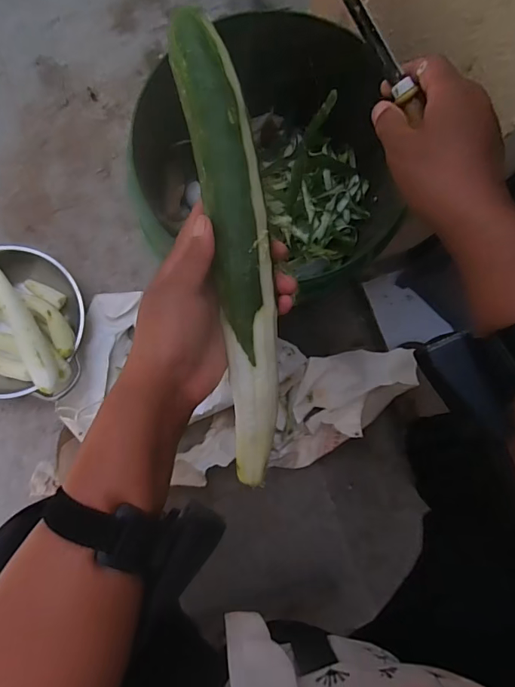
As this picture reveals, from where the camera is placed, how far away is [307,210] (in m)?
0.579

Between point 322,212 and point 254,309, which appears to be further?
point 322,212

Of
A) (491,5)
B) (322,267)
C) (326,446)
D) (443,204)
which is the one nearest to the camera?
(443,204)

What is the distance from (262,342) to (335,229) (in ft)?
1.050

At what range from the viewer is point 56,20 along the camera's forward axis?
81.4cm

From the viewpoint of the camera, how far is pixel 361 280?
2.448ft

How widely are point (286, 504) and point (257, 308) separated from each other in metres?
0.540

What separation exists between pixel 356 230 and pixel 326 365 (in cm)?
22.3

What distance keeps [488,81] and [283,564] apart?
70.2cm

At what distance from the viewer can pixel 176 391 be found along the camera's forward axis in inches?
10.85

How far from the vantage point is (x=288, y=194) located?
0.585 meters

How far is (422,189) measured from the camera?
305mm

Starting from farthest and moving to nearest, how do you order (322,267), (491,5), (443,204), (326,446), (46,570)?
1. (326,446)
2. (322,267)
3. (491,5)
4. (443,204)
5. (46,570)

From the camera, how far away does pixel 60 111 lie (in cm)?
78.8

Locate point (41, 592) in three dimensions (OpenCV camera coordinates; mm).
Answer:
(-125, 143, 241)

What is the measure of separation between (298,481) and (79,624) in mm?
539

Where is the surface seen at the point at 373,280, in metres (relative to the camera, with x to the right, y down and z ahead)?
(0.192, -0.104, 0.755)

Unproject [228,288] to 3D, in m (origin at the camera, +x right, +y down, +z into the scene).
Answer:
(-0.020, -0.036, 0.292)

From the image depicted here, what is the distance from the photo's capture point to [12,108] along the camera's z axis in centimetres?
77.1

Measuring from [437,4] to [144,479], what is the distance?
49.7cm

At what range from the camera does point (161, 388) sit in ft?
0.882

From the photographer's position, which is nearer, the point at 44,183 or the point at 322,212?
the point at 322,212

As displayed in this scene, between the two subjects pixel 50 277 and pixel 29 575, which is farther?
pixel 50 277
